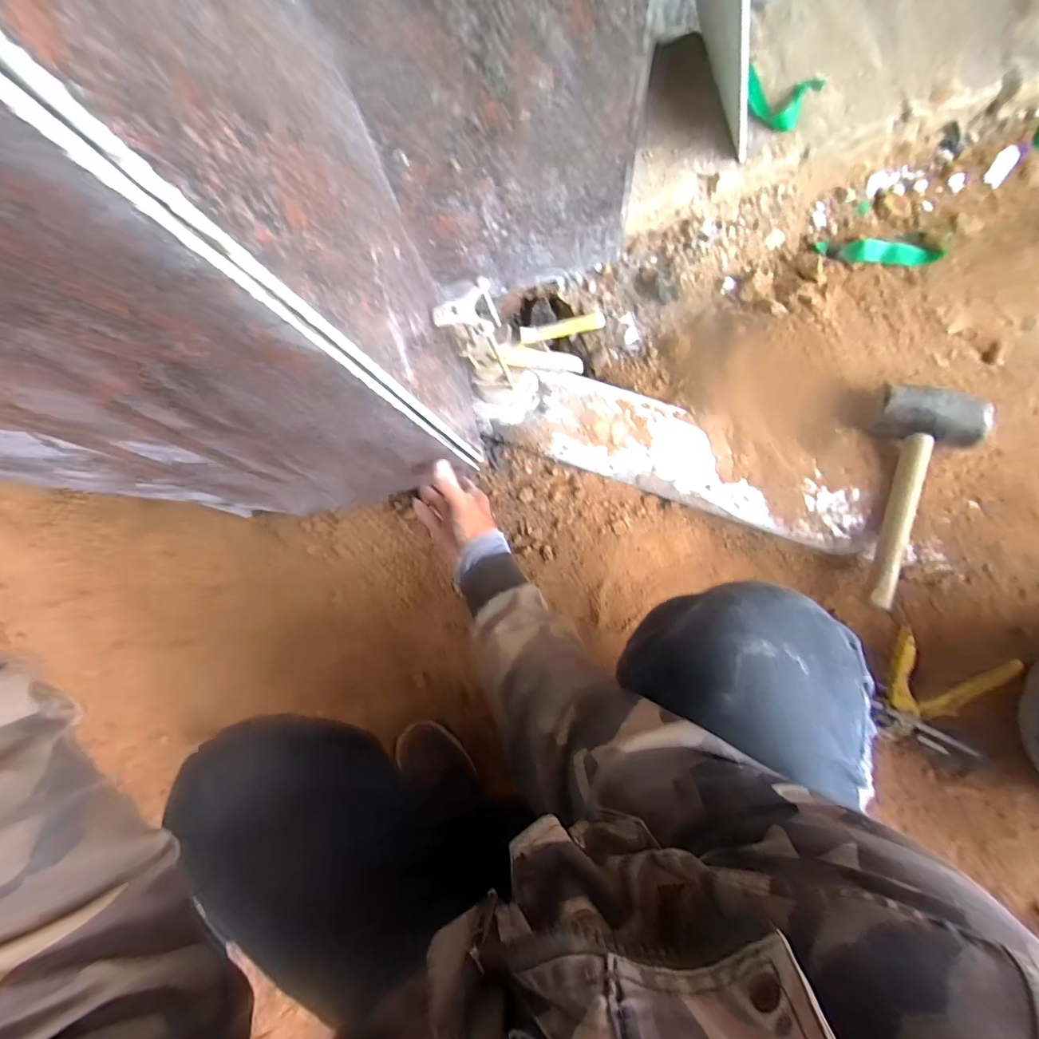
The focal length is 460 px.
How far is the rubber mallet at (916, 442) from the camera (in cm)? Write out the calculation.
Opposite edges: (984, 402), (872, 604)
Real size ~ 28.8 cm
Apparent size = sqrt((984 - 872)**2 + (604 - 402)**2) = 231 px
Depth = focal length * real size / apparent size = 460 * 28.8 / 231 = 57.4 cm
